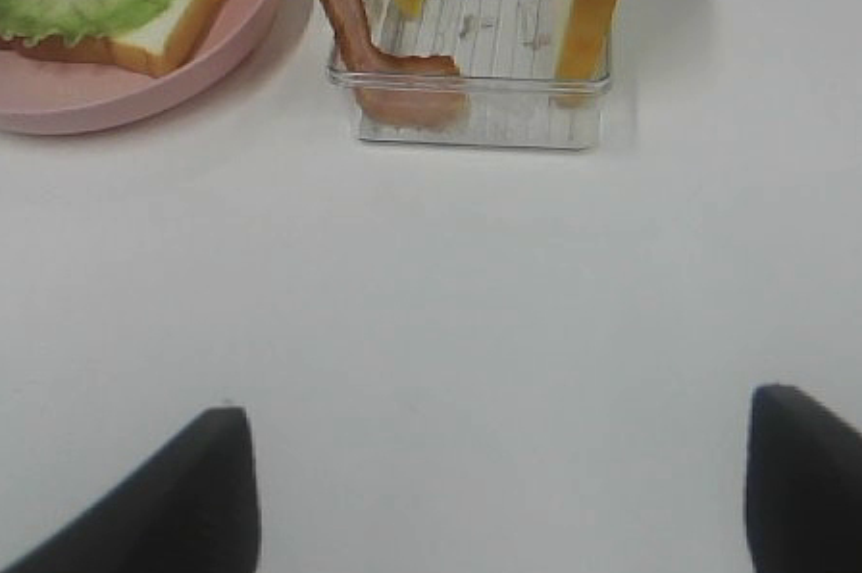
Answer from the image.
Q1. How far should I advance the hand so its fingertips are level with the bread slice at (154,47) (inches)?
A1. 15.5 in

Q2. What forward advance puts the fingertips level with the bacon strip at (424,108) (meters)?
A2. 0.349 m

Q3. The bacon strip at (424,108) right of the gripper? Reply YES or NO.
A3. NO

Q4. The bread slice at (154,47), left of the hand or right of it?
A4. left

